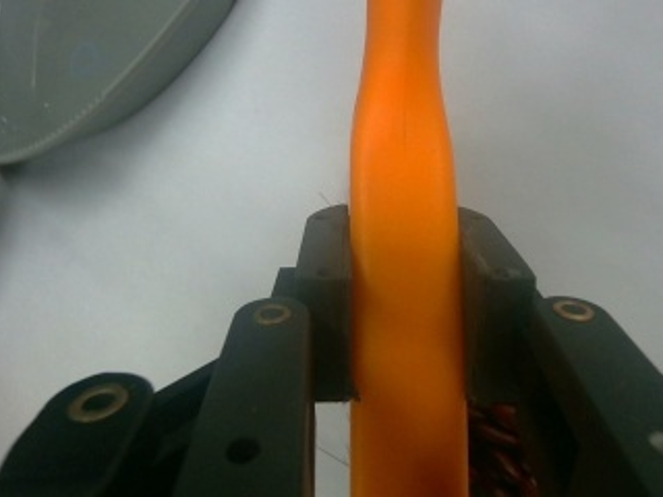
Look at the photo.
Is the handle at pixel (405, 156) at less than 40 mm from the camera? no
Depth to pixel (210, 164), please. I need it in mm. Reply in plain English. Approximately 189 mm.
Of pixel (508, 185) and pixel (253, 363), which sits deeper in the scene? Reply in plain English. Farther: pixel (508, 185)
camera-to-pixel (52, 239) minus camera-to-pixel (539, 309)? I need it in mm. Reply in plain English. It's 151 mm farther away.
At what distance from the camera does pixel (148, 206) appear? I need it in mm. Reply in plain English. It's roughly 200 mm from the lens.
